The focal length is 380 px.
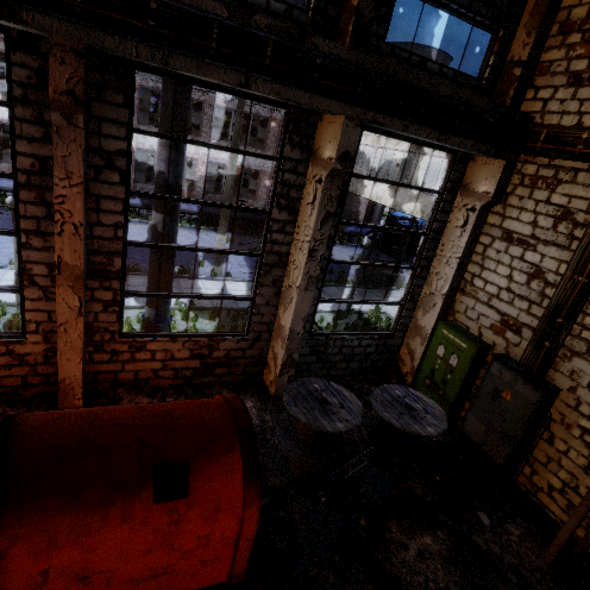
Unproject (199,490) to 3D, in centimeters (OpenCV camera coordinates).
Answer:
(-118, 240, 462)

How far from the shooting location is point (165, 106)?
7.48 meters

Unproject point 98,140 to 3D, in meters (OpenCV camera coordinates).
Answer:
(-3.32, -2.59, 6.38)

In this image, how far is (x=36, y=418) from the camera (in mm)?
4629

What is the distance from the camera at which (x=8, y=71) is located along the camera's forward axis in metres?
5.62

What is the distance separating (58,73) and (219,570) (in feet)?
23.0

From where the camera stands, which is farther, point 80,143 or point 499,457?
point 499,457

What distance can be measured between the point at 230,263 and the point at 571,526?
16.4m

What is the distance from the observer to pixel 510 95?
866cm

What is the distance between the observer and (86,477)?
13.8 feet

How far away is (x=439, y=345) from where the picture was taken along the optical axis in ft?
32.8

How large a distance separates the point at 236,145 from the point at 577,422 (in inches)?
559

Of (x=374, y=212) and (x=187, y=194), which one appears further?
(x=374, y=212)

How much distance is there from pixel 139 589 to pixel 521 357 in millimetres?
8272

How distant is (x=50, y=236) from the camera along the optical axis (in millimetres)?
6682

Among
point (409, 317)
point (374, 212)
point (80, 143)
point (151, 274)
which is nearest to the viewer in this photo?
point (80, 143)

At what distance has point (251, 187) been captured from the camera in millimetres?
31047

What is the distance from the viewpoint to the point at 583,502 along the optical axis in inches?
244

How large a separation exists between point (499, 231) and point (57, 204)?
362 inches

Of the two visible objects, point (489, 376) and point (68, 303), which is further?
point (489, 376)

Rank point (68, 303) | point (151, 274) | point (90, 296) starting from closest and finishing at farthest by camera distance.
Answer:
point (68, 303)
point (90, 296)
point (151, 274)

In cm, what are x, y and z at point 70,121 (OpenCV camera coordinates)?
(-321, -248, 542)

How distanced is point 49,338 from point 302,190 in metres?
5.92
